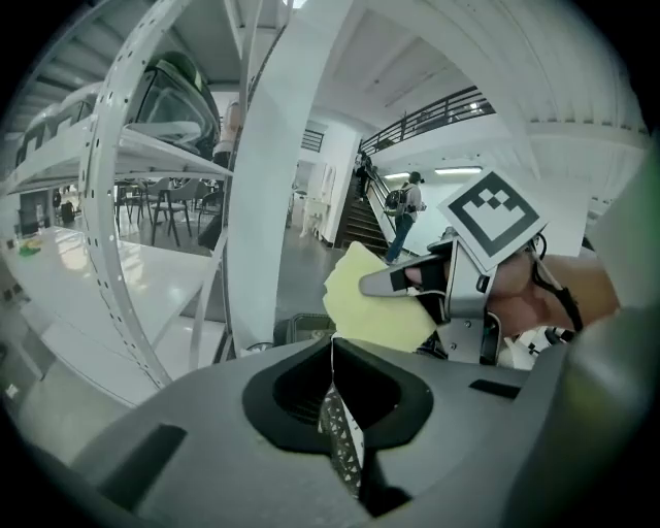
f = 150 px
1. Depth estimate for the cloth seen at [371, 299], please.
about 174 mm
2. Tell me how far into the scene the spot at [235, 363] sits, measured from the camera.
about 64 mm
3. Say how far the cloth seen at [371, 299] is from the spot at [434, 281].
about 75 mm
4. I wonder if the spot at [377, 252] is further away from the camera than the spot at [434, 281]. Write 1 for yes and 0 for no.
1
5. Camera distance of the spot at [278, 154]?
about 483 mm
